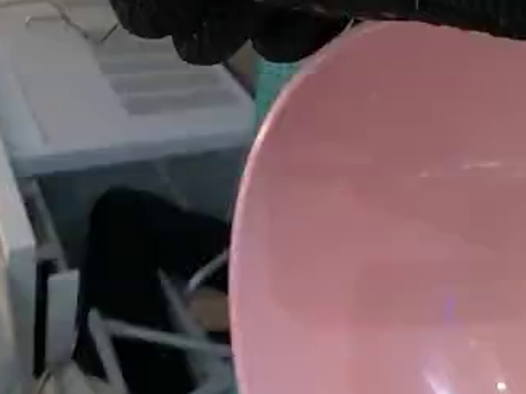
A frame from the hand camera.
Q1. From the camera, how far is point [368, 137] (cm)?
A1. 15.3

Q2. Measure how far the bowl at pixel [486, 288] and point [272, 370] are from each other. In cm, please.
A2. 5.8

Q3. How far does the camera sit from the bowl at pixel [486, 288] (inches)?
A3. 6.8

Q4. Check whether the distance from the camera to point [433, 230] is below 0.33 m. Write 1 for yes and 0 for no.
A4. 1

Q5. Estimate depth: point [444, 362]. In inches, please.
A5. 7.1

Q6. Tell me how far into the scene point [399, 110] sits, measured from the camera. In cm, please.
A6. 14.8

